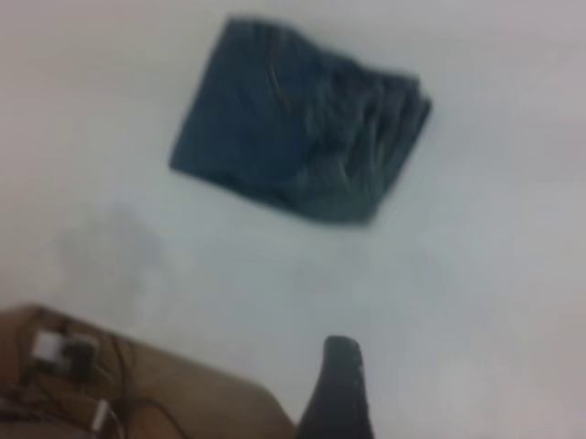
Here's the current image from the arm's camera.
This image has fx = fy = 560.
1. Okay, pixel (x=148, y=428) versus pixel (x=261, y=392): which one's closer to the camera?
pixel (x=261, y=392)
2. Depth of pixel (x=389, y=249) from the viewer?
0.588 meters
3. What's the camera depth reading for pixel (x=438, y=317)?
0.550 meters
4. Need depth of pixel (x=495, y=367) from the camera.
0.520 meters
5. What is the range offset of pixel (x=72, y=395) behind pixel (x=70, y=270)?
0.976 meters
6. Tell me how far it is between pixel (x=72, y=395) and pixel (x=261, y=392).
1.301 meters
